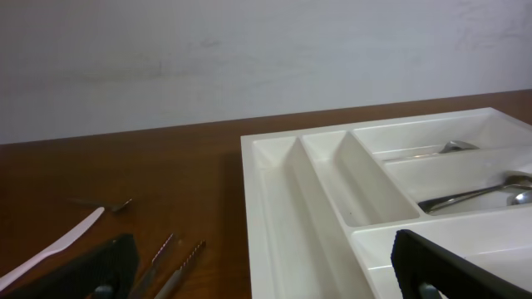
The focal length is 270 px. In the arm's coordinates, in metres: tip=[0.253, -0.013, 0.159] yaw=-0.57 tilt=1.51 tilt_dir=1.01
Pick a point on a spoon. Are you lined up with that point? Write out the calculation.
Spoon: at (518, 181)
Spot straight below the gripper: below the image
Offset right in the image ≈ 0.326 m
Offset up in the image ≈ 0.227 m
Image right, in the arm's axes = (cos(yaw), sin(yaw)) = (cos(-0.57), sin(-0.57)) = (0.842, -0.540)
Image up, in the arm's axes = (-sin(yaw), cos(yaw)) = (0.540, 0.842)
Move = offset right × image right + offset up × image up = 0.326 × (0.842, -0.540) + 0.227 × (0.540, 0.842) = (0.397, 0.015) m
New position = tip + move = (0.253, -0.013) + (0.397, 0.015) = (0.650, 0.002) m
Distance to move = √(0.397² + 0.015²) = 0.397 m
Lined up (within 0.02 m)? 0.397 ≥ 0.02, so no
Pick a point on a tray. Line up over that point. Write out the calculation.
Tray: at (337, 183)
Spot straight below the gripper: below the image
Offset right in the image ≈ 0.091 m
Offset up in the image ≈ 0.254 m
Image right, in the arm's axes = (cos(yaw), sin(yaw)) = (cos(-0.57), sin(-0.57)) = (0.842, -0.540)
Image up, in the arm's axes = (-sin(yaw), cos(yaw)) = (0.540, 0.842)
Move = offset right × image right + offset up × image up = 0.091 × (0.842, -0.540) + 0.254 × (0.540, 0.842) = (0.214, 0.165) m
New position = tip + move = (0.253, -0.013) + (0.214, 0.165) = (0.467, 0.152) m
Distance to move = √(0.214² + 0.165²) = 0.270 m
Lined up to begin with (within 0.02 m)? 0.270 ≥ 0.02, so no
